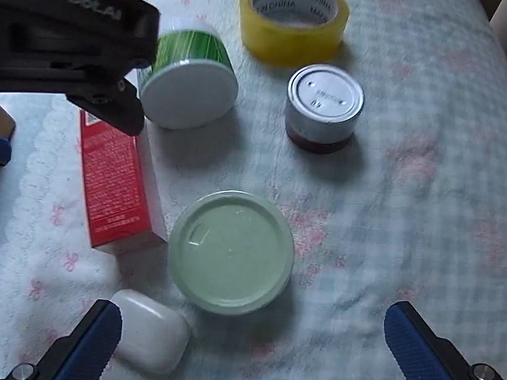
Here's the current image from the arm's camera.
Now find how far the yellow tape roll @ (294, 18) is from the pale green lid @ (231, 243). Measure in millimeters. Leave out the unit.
226

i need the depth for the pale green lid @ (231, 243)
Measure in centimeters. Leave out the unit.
16.5

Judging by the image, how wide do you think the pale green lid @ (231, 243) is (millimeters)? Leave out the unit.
66

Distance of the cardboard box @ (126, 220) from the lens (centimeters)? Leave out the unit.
16.8

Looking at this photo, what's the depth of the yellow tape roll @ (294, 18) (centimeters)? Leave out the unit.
25.5

